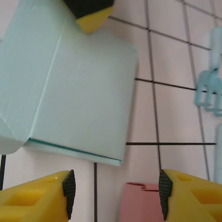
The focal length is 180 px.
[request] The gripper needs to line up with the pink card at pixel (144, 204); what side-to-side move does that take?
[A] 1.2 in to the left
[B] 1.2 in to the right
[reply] [B] 1.2 in to the right
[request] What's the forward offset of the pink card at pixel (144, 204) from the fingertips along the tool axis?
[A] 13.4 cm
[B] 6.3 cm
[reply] [B] 6.3 cm
